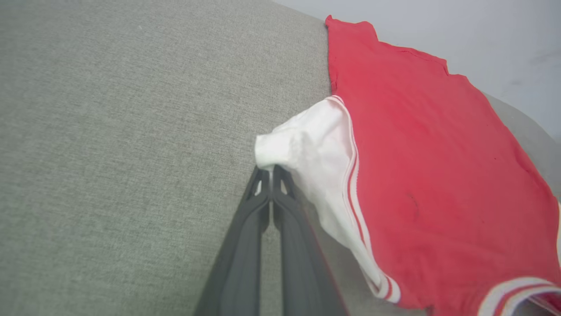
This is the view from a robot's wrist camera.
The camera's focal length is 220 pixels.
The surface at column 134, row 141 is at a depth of 149 mm.
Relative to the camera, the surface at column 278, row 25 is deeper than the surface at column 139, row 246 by 181 mm.
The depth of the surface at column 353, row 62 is 300 mm.
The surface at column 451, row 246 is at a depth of 174 mm.
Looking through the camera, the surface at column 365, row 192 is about 183 mm away.
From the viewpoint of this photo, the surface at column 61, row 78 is 156 mm away.
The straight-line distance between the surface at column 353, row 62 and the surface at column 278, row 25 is 120 mm.
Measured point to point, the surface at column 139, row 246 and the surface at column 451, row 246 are 235 mm apart.
